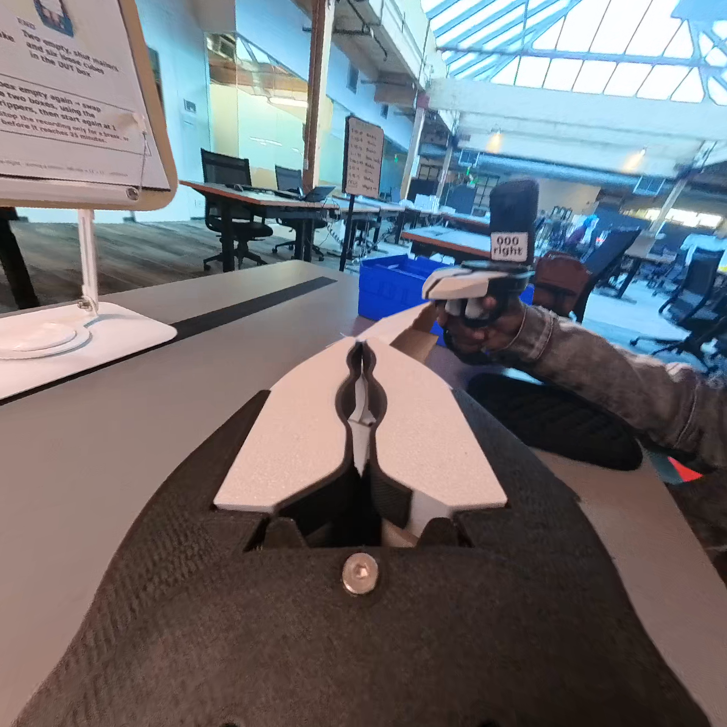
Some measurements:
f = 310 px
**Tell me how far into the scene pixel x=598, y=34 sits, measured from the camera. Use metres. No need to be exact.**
4.5 meters

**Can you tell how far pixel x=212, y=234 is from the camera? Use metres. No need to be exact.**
4.4 meters

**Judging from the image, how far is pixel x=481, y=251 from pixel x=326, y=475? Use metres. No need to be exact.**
1.8 meters

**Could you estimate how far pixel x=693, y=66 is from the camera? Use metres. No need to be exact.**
4.2 meters

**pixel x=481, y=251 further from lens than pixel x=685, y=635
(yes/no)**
Yes

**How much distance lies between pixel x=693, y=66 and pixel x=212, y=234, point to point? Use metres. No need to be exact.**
7.1 meters

